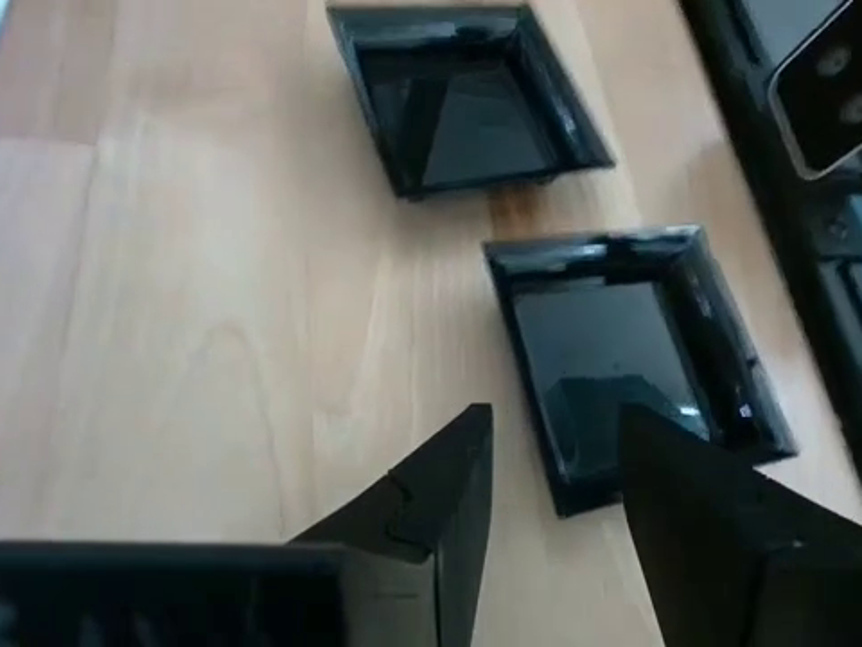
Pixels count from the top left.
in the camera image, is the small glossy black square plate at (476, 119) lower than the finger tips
No.

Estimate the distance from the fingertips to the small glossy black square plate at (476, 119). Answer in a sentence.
The small glossy black square plate at (476, 119) is located 9.5cm from the end effector's fingertips.

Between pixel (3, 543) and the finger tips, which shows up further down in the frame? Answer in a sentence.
Pixel (3, 543) is further down in the frame.

